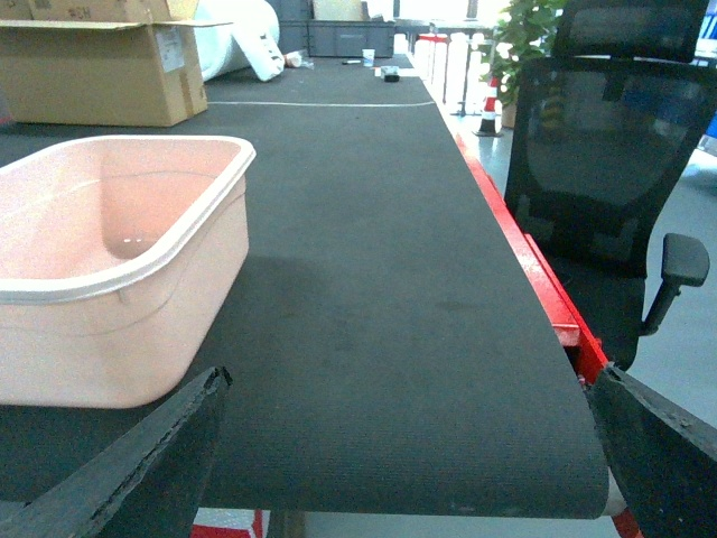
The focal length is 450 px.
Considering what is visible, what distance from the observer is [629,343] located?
3.374ft

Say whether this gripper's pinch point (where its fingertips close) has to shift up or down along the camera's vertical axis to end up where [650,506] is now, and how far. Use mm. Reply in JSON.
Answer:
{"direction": "down", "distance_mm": 20}

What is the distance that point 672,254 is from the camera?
0.98m

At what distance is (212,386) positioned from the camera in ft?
0.31

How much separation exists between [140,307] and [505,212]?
59.7 cm

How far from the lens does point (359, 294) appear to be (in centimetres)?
52.5

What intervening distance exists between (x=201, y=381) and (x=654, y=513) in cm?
9.1

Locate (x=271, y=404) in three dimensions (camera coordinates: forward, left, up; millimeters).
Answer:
(383, 81, -108)

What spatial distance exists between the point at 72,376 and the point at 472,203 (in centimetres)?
62.7

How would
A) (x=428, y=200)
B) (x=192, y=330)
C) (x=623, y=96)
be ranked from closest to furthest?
(x=192, y=330)
(x=428, y=200)
(x=623, y=96)

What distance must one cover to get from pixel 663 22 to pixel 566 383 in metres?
1.11

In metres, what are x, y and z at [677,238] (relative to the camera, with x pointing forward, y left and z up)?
(1.048, -0.729, 0.091)

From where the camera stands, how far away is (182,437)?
0.08 m

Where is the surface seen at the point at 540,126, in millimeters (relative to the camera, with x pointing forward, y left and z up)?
(1304, -507, 440)

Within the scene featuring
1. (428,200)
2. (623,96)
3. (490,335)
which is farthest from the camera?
(623,96)

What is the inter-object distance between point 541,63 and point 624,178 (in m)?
0.39

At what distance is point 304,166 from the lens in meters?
0.94

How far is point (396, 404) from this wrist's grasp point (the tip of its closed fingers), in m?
0.30

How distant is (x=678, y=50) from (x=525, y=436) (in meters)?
1.17

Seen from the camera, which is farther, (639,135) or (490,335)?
(639,135)

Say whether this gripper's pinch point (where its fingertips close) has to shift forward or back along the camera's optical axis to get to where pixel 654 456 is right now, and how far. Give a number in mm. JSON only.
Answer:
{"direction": "back", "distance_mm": 21}

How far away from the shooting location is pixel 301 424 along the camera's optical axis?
37.0cm

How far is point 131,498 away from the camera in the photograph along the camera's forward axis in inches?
2.76

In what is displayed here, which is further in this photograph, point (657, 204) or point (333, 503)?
point (657, 204)

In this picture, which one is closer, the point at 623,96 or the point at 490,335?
the point at 490,335

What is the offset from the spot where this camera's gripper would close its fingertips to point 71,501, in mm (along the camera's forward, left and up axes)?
(-36, 52, -10)

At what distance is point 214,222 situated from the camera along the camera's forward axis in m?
0.42
